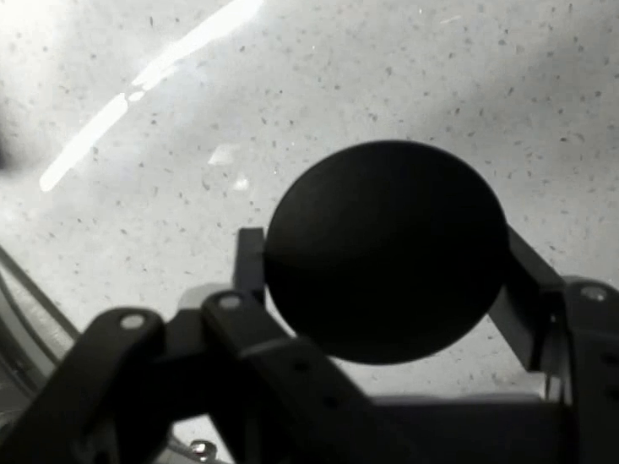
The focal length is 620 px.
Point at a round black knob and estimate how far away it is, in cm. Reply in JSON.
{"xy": [387, 251], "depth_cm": 14.5}
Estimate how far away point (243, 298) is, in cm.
12.2
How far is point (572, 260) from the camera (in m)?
0.280
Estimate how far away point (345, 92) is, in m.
0.260
